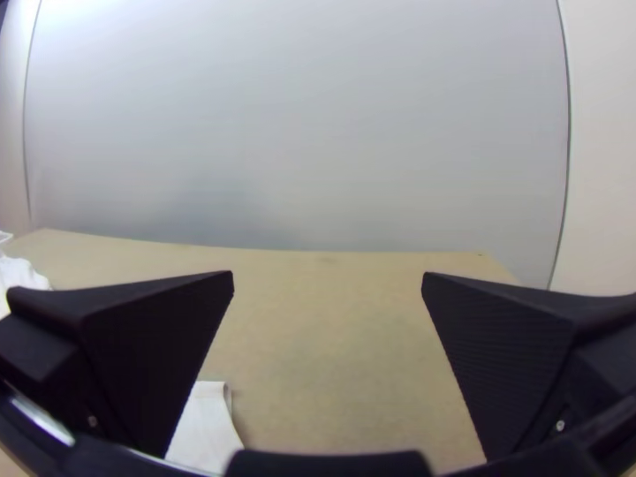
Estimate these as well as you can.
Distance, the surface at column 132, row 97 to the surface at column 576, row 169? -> 118.7 cm
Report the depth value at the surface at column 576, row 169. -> 55.9 cm
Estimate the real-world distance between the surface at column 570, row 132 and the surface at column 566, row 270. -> 38.8 cm
